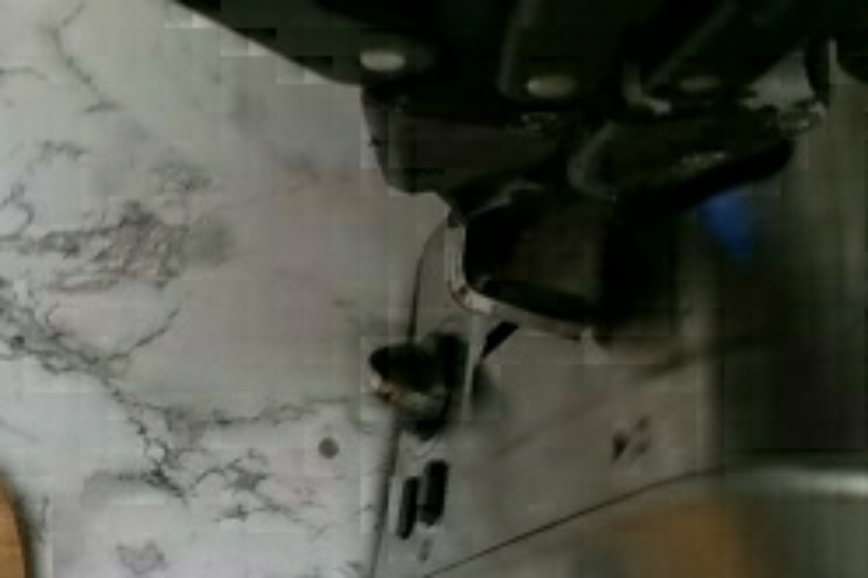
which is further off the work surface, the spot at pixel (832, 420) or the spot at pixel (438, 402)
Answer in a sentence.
It's the spot at pixel (832, 420).
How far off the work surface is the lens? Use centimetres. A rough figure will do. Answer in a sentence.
It's 29 centimetres up.
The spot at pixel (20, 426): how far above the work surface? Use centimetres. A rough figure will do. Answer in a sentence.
It's 0 centimetres up.
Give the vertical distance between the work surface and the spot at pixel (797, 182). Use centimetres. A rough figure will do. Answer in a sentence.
It's 17 centimetres up.
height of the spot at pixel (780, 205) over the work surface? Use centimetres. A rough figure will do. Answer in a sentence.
Its height is 17 centimetres.
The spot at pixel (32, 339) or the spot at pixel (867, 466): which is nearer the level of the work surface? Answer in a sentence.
The spot at pixel (32, 339) is lower.
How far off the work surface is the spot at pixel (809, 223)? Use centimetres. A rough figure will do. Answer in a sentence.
Its height is 17 centimetres.
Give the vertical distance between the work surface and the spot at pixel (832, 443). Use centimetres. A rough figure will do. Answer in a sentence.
Its height is 17 centimetres.
